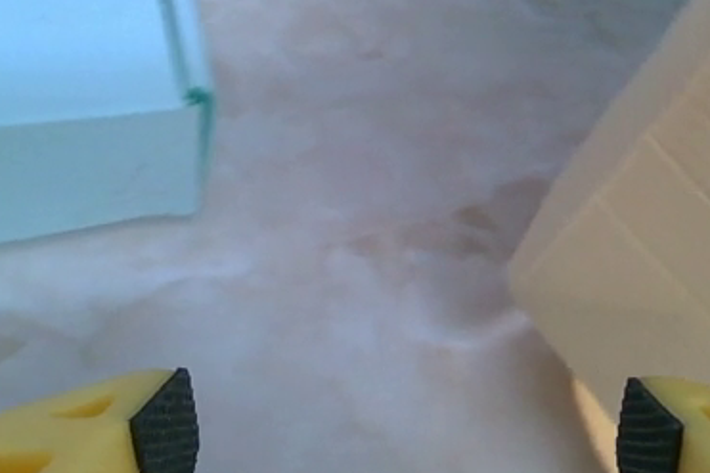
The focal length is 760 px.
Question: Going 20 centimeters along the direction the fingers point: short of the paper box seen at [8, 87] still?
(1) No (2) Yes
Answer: (1)

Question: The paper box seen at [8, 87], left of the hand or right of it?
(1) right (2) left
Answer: (2)

